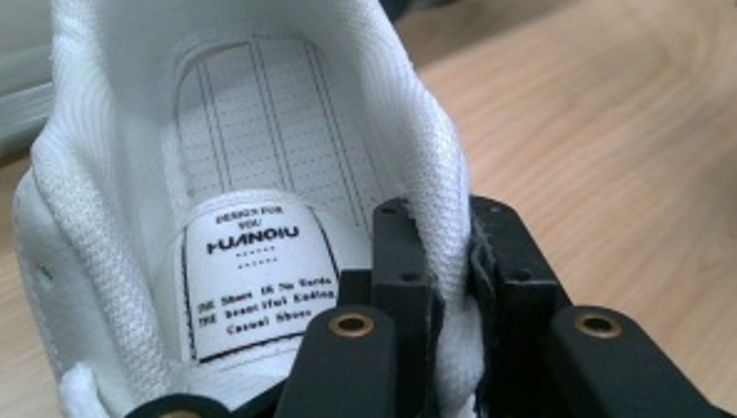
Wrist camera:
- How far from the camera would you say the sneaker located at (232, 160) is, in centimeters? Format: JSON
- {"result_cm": 15.9}
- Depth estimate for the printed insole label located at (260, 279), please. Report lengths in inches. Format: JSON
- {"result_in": 4.8}
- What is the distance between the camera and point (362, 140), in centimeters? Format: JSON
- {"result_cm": 15.7}
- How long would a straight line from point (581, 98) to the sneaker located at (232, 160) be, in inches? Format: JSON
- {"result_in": 10.9}
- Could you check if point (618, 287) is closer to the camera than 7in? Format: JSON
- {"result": false}
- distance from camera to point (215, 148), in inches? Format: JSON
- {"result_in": 6.3}
